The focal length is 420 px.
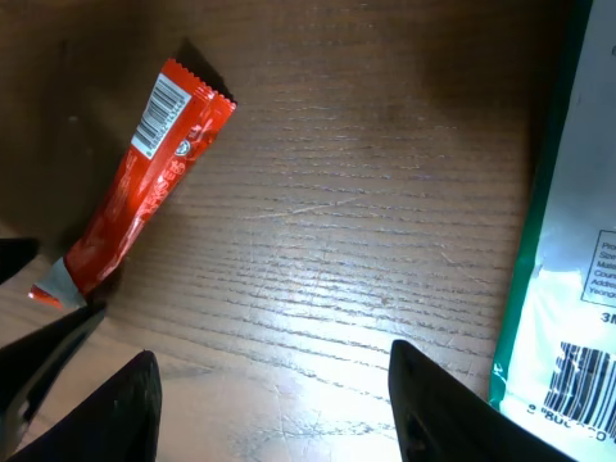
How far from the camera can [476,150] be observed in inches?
6.12

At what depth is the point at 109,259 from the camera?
0.645 ft

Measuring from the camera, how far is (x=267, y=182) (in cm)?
17.8

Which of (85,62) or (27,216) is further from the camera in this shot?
(27,216)

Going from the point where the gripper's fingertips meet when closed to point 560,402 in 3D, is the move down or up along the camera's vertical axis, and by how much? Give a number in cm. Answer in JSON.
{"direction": "down", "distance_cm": 2.0}

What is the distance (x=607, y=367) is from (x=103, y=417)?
140 mm

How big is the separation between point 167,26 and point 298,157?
0.265 feet

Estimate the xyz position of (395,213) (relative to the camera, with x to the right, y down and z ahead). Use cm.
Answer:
(3.4, -0.7, 16.8)

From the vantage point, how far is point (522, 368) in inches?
5.52

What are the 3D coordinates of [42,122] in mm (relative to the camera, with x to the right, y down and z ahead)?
(-137, -56, 202)

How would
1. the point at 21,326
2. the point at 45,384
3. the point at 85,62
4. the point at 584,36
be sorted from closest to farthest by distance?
the point at 584,36 < the point at 45,384 < the point at 85,62 < the point at 21,326

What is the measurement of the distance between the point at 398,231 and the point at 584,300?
0.06 m

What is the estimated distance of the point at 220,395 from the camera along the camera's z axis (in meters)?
0.21

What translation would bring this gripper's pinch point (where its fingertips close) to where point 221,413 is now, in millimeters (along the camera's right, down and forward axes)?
(-35, 62, 121)

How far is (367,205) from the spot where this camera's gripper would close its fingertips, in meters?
0.09

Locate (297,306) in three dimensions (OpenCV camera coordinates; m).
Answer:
(-0.005, 0.034, 0.189)

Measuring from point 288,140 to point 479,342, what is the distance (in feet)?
0.36

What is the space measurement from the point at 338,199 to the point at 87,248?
12.7cm

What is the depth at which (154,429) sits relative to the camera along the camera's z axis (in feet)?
0.29

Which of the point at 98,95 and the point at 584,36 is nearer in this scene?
the point at 584,36

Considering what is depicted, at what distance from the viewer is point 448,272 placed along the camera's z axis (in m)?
0.17

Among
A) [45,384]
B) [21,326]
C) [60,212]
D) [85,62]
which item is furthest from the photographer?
[21,326]

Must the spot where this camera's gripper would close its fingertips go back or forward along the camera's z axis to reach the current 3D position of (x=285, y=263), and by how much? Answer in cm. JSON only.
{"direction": "forward", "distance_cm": 9.1}

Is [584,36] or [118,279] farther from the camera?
[118,279]

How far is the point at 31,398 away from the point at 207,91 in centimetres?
14.0

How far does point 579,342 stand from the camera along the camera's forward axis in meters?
0.13

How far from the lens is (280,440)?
8.23 inches
